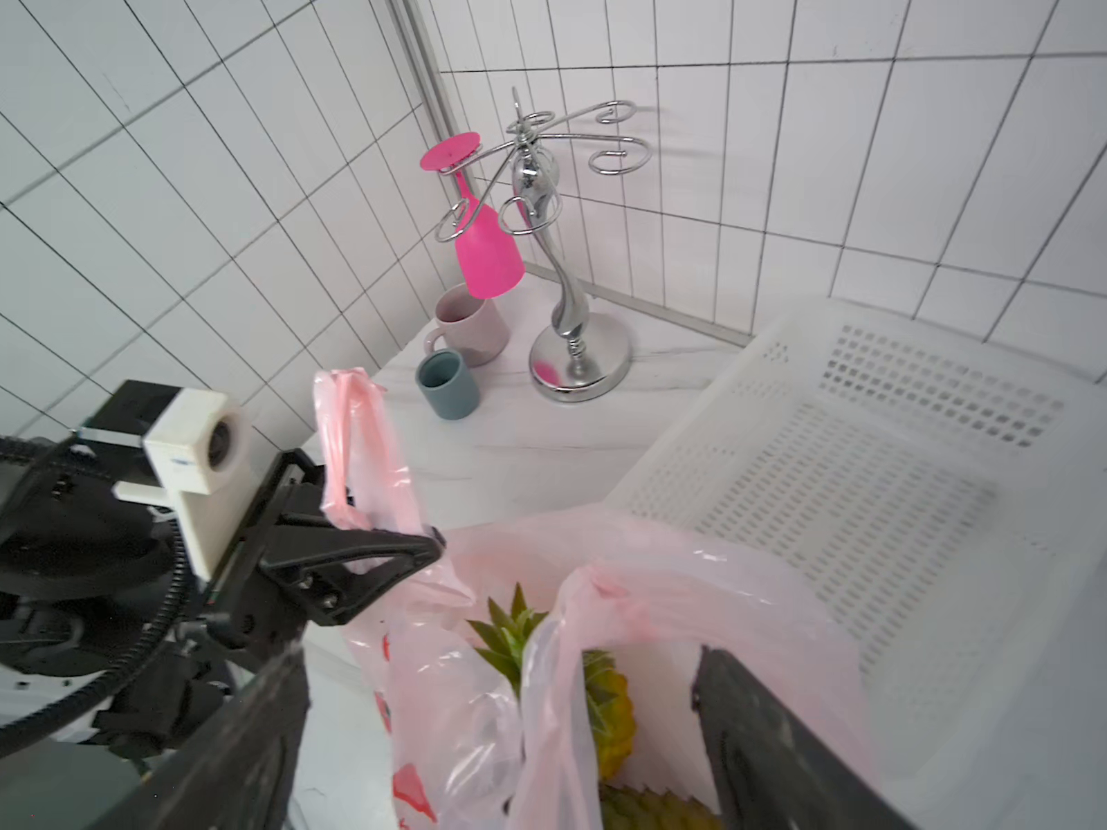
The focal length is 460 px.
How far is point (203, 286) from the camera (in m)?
0.625
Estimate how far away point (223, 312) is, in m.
0.654
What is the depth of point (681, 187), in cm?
55.8
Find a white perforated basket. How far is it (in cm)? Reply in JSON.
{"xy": [933, 471], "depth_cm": 45.0}
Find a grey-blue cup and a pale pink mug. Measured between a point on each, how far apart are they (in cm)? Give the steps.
Grey-blue cup: at (444, 378), depth ≈ 69.3 cm
Pale pink mug: at (477, 333), depth ≈ 70.6 cm
Difference in the image plane ≈ 8.1 cm
Depth difference = 70.6 − 69.3 = 1.3 cm
Straight-line distance = √(difference in the image plane² + depth difference²) = √(8.1² + 1.3²) = 8.2 cm
